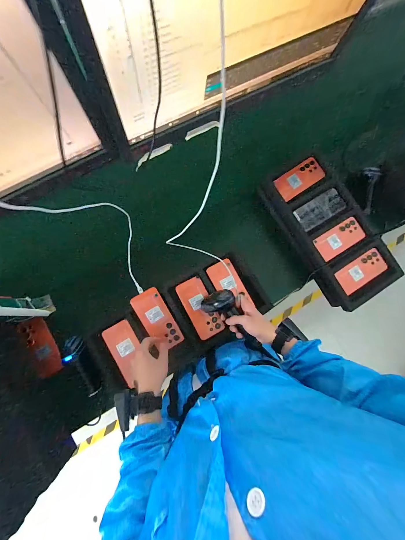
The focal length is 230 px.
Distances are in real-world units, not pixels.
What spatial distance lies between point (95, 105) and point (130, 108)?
0.122ft

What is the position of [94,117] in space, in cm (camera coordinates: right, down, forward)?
(-11.7, -16.6, 25.0)

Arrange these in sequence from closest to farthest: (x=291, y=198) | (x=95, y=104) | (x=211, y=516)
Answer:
(x=211, y=516) → (x=95, y=104) → (x=291, y=198)

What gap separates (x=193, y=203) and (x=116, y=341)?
0.442 meters

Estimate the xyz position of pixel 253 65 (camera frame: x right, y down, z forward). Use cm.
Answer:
(6.5, -26.0, 29.2)

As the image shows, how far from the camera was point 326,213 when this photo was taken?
747 mm

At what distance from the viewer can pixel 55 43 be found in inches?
6.85

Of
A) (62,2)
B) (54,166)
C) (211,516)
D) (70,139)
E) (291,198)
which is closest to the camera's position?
(62,2)

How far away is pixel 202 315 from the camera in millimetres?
669

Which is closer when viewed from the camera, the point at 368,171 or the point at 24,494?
the point at 24,494

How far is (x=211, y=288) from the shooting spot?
2.230 feet

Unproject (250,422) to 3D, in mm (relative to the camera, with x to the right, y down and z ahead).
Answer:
(64, 204, 306)

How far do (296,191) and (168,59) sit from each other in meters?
0.614

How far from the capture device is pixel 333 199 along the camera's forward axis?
0.754 metres

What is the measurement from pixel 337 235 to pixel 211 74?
2.146 ft

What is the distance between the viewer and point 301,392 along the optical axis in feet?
1.065

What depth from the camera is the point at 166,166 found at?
0.589m

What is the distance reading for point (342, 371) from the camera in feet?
1.315

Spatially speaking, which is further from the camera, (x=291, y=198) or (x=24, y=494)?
(x=291, y=198)

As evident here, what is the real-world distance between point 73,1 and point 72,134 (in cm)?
12.4

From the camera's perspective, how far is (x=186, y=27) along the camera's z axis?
0.709ft

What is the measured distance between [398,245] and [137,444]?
2.327 metres

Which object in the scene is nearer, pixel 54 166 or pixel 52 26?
pixel 52 26
